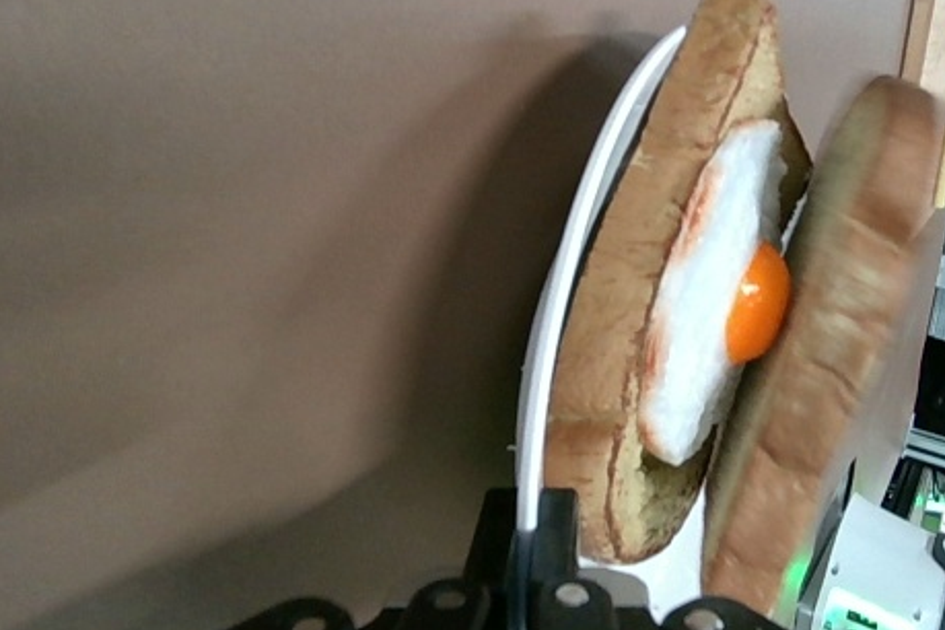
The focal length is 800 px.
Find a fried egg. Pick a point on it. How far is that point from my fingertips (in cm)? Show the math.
Where the fingertips would meet: pixel (529, 534), depth ≈ 16.4 cm
Fried egg: pixel (725, 287), depth ≈ 18.9 cm
Ahead = object depth - fingertip depth = 18.9 - 16.4 = 2.5 cm
Right of the fingertips ≈ 4.5 cm
Down from the fingertips ≈ -4.9 cm
Straight-line distance = √(ahead² + right² + down²) = √(2.5² + 4.5² + (-4.9)²) = 7.1 cm
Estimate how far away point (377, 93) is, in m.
0.15
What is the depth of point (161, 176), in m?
0.11
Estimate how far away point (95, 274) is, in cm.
10.9
